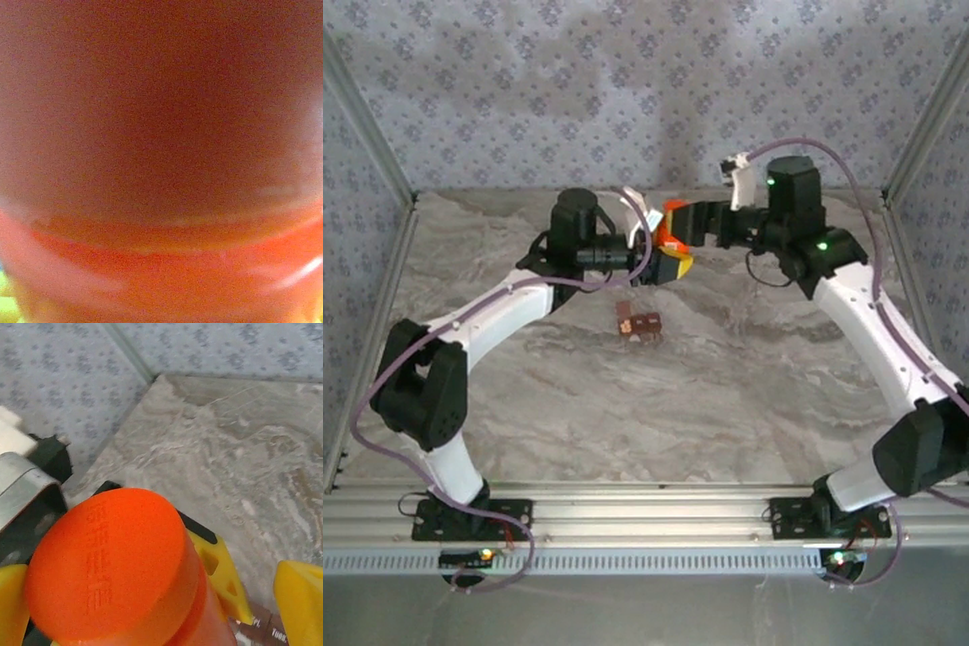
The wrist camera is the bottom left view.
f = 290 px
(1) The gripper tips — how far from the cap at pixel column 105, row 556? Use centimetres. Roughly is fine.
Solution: 2
